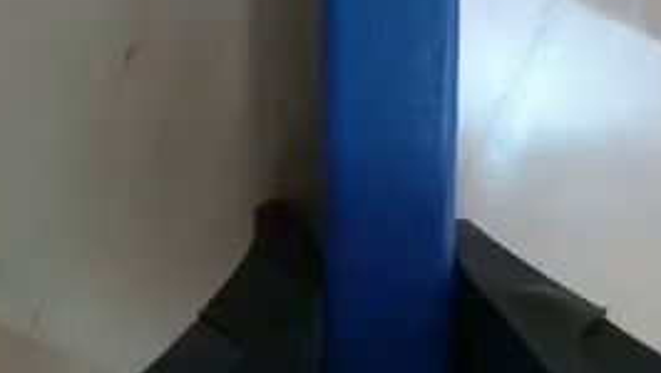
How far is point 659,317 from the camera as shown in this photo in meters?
0.118

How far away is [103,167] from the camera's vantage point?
106 mm

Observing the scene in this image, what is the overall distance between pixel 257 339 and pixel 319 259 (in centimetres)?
2.1

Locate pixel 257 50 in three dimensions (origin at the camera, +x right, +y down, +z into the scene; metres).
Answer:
(-0.010, -0.018, 0.105)

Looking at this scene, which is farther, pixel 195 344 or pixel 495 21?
pixel 495 21

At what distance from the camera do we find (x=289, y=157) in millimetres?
108

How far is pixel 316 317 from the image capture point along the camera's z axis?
8.1cm

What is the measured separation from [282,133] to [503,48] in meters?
0.032

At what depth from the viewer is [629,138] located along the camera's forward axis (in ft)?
0.370

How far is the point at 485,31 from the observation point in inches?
4.25

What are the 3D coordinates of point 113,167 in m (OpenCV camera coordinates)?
(-0.029, -0.003, 0.106)

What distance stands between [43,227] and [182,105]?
0.025 metres

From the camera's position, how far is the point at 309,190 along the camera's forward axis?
0.359ft

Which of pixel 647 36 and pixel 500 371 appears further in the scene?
pixel 647 36

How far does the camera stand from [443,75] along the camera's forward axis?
86 mm

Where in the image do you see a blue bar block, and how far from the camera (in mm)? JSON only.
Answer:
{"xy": [391, 36], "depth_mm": 85}
